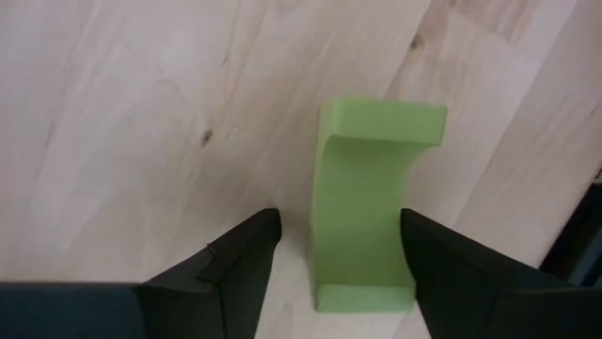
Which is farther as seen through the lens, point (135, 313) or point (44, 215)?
point (44, 215)

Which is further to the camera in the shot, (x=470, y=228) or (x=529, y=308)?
(x=470, y=228)

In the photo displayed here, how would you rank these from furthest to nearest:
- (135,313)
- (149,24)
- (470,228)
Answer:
(470,228)
(149,24)
(135,313)

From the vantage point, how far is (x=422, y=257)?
0.265 ft

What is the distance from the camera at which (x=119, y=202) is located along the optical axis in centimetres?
10.1

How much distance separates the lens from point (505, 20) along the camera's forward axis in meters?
0.093

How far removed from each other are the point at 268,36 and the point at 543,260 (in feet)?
0.427

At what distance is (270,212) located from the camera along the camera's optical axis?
101mm

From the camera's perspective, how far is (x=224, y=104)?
95 mm

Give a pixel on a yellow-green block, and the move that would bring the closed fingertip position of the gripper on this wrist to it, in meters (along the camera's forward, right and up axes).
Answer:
(370,203), offset (-0.017, 0.010, 0.010)

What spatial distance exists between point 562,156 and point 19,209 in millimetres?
187

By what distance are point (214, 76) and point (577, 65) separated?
0.117m

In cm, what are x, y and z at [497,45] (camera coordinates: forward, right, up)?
(9.5, 6.1, 4.0)

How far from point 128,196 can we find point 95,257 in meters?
0.027

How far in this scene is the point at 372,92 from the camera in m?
0.097

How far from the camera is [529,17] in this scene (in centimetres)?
9.4

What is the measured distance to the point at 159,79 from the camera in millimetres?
92

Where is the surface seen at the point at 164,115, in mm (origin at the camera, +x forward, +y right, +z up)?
(95, -44, 18)
